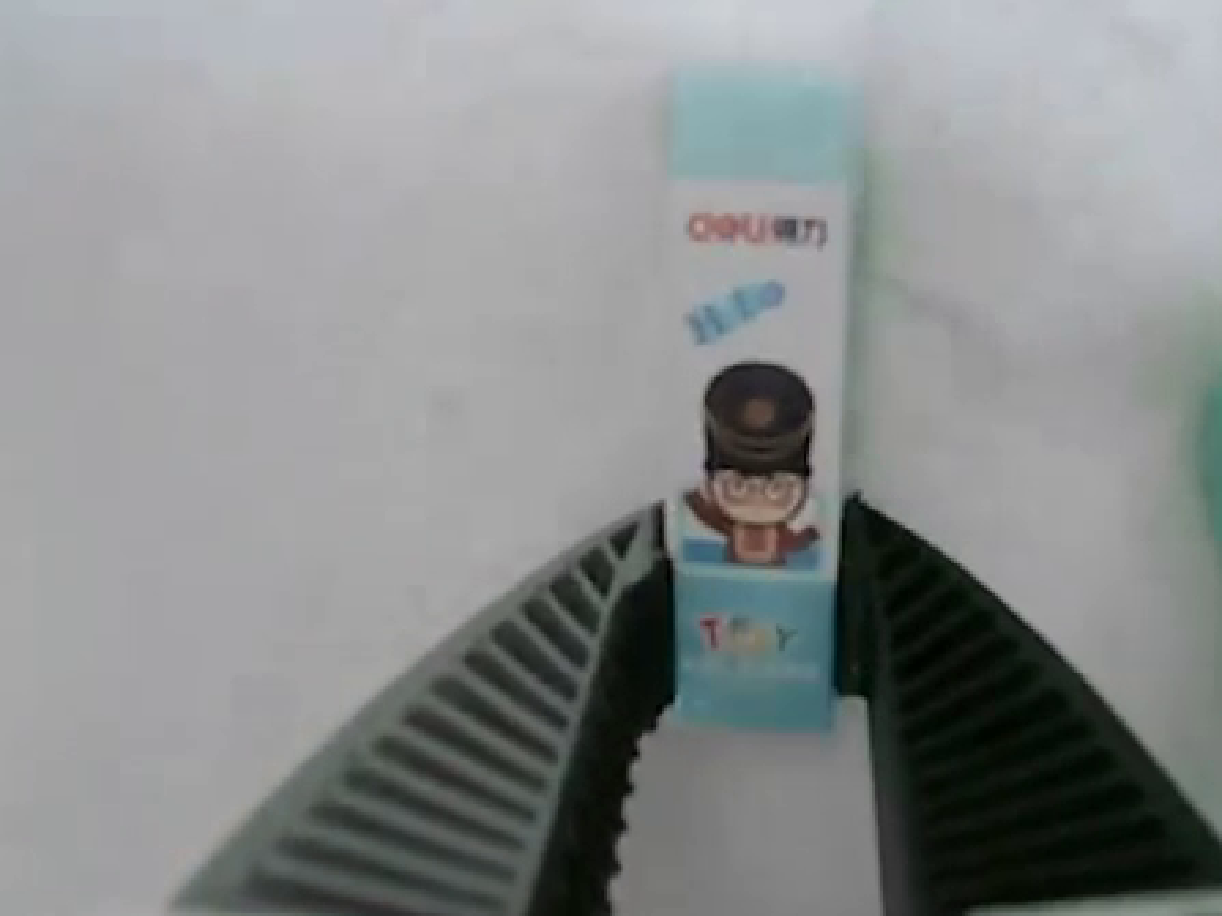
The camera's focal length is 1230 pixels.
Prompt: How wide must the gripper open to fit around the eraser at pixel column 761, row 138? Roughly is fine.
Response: 2 centimetres

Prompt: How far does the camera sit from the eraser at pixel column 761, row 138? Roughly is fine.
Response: 12 centimetres

